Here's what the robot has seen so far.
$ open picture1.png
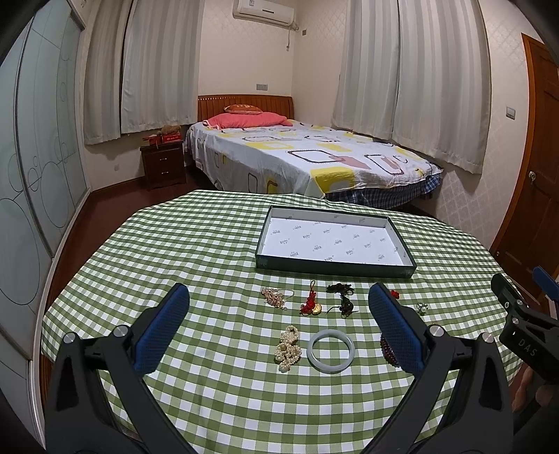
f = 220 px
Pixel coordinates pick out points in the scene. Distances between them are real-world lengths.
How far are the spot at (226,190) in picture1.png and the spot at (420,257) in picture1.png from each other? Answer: roughly 4.0 feet
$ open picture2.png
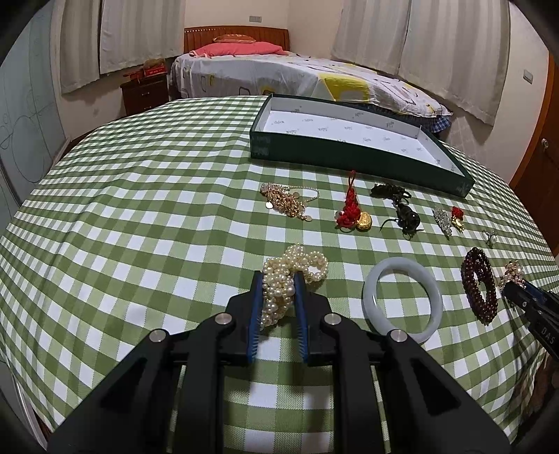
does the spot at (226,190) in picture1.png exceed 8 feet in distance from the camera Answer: no
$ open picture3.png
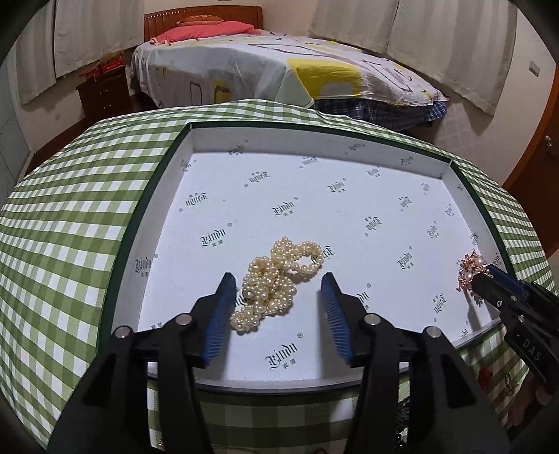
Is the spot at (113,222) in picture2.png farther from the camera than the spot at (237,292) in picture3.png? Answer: yes
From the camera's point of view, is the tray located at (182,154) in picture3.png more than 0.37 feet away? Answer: yes
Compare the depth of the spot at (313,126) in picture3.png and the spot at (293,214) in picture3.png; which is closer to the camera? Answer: the spot at (293,214) in picture3.png
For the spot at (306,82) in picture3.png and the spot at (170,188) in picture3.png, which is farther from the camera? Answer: the spot at (306,82) in picture3.png
